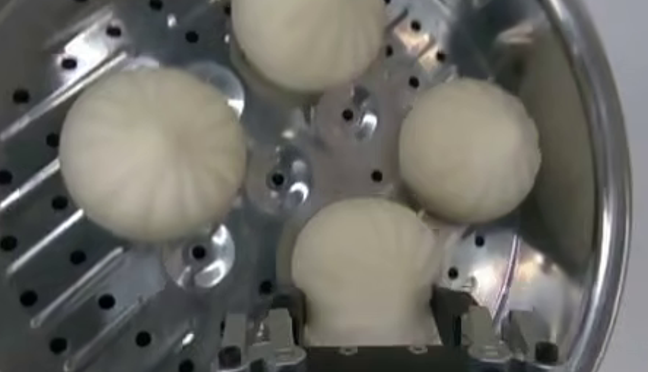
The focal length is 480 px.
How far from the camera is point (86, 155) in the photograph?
183 mm

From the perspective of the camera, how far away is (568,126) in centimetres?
22.9

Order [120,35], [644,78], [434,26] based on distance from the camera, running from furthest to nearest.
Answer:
[644,78], [434,26], [120,35]

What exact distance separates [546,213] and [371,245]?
0.303 ft

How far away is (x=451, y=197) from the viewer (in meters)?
0.23

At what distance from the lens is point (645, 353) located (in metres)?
0.35

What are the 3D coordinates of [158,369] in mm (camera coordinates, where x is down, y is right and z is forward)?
(82, -74, 218)

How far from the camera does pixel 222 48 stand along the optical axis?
0.803ft

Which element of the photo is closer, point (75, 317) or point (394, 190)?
point (75, 317)

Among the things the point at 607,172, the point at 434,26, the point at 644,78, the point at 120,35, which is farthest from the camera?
the point at 644,78

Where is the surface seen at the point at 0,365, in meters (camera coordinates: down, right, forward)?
(0.073, -0.130, 0.199)

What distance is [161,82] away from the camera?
18.9 centimetres

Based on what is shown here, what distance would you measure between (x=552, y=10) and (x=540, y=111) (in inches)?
1.92

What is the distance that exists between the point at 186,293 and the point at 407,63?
0.17 metres

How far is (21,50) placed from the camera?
0.729ft

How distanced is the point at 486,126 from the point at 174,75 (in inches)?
5.55

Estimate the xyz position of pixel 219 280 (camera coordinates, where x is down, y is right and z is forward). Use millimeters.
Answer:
(45, -49, 229)

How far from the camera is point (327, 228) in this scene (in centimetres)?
22.9

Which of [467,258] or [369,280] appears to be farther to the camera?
[467,258]

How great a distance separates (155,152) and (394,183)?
12.6cm

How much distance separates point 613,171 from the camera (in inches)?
8.17

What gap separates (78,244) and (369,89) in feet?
0.53
